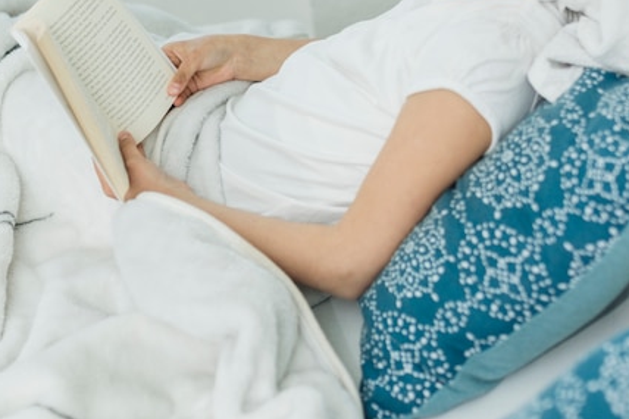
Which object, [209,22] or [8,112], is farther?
[209,22]

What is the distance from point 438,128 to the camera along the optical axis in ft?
4.05

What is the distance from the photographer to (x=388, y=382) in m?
1.22

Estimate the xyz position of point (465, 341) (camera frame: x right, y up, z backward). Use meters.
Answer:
(0.16, -0.14, -1.17)

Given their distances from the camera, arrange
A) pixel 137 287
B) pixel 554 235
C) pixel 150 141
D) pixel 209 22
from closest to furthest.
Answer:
pixel 554 235 → pixel 137 287 → pixel 150 141 → pixel 209 22

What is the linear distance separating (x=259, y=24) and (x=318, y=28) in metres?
0.53

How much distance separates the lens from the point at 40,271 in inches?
57.6

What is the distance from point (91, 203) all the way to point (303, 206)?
1.01ft

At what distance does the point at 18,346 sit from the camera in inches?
52.5

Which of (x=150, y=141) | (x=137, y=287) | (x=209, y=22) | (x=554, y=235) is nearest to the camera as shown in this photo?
(x=554, y=235)

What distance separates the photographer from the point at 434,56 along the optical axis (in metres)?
1.29

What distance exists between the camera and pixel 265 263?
4.29 feet

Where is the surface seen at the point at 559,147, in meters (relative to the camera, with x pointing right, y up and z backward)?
(0.25, 0.06, -1.13)

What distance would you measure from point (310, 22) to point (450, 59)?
1228 mm

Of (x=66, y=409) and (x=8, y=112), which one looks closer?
(x=66, y=409)

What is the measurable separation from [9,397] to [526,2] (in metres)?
0.75

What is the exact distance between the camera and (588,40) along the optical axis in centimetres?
121

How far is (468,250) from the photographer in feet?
3.84

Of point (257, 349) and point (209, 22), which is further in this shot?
point (209, 22)

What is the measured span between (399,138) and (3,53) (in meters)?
0.72

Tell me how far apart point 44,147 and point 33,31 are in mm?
283

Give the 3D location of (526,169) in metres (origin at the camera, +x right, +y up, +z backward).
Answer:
(0.22, 0.04, -1.15)

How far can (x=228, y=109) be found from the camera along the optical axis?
5.17 feet
